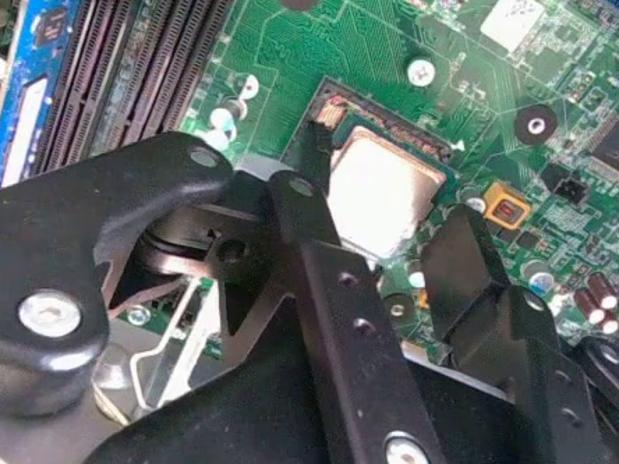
How far does the spot at pixel 223,248 lie from the point of view of this shot? Use a full sentence.
Answer:
In camera coordinates, the spot at pixel 223,248 has a depth of 4.4 inches.
How far does the spot at pixel 600,445 lie from the point of view of this shot? Use a full sentence.
Answer:
In camera coordinates, the spot at pixel 600,445 has a depth of 3.3 inches.
How far does the spot at pixel 328,16 lie from the point of view of this shot? Use a full sentence.
Answer:
In camera coordinates, the spot at pixel 328,16 has a depth of 5.5 inches.
How far does the spot at pixel 404,325 lie from the point of view of this shot? Use a full sentence.
Answer:
In camera coordinates, the spot at pixel 404,325 has a depth of 7.5 inches.
How far does the spot at pixel 229,48 lie from the point of view of this shot? Use a full sentence.
Answer:
In camera coordinates, the spot at pixel 229,48 has a depth of 5.7 inches.
How far does the spot at pixel 0,123 lie from the point of view of this shot? Use a full sentence.
Answer:
In camera coordinates, the spot at pixel 0,123 has a depth of 4.9 inches.
The spot at pixel 434,314 — depth? Use a full sentence.
Answer:
In camera coordinates, the spot at pixel 434,314 has a depth of 5.6 inches.
